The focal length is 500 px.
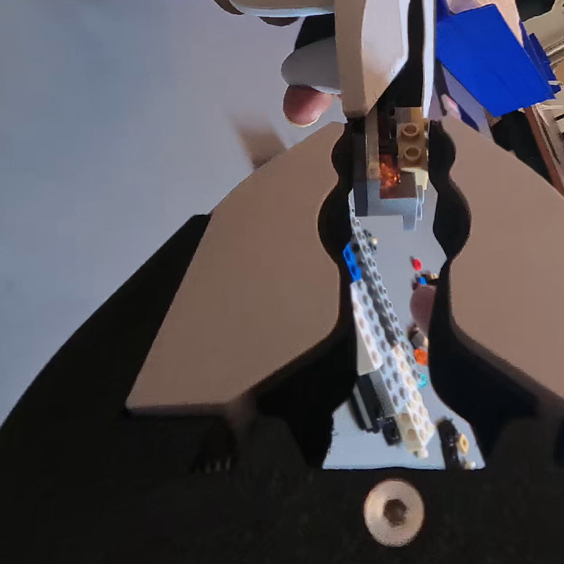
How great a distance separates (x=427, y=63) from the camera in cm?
15.7

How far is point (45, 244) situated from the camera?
0.561ft

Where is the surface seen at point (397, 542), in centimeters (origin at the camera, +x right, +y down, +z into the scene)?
(1.3, 2.5, 5.8)

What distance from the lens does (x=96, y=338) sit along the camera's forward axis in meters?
0.083

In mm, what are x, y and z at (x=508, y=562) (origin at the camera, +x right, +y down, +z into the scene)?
(22, 25, 50)

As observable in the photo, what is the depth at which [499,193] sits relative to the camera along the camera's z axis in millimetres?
91

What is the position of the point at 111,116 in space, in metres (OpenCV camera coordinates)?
(-0.063, -0.066, 0.199)

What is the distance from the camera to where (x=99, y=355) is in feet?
0.264

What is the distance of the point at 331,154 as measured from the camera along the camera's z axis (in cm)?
10.9

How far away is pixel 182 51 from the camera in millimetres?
236

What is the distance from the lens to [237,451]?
74mm

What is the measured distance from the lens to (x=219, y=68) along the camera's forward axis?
25.2cm
